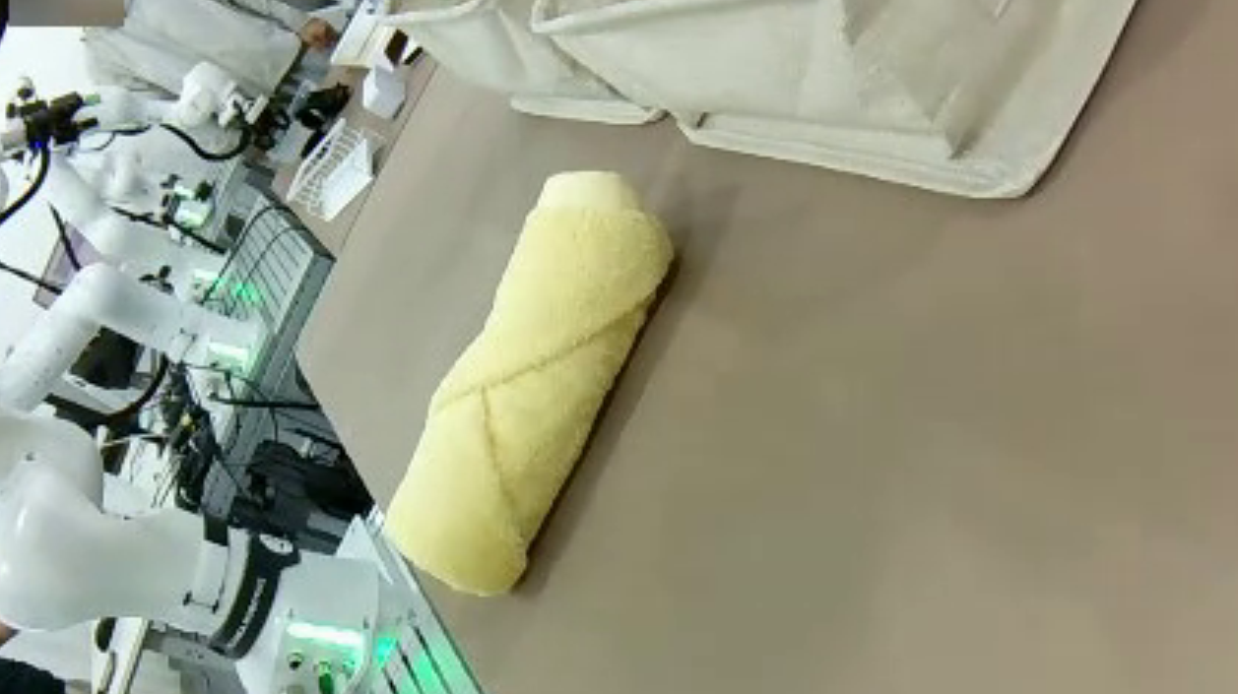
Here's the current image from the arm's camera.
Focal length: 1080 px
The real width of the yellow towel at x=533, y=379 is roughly 7.6 cm.
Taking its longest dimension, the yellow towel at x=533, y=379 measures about 22.1 cm.
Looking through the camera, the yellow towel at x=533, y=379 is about 52.7 cm away.
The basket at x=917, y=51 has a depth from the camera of 33.1 cm.
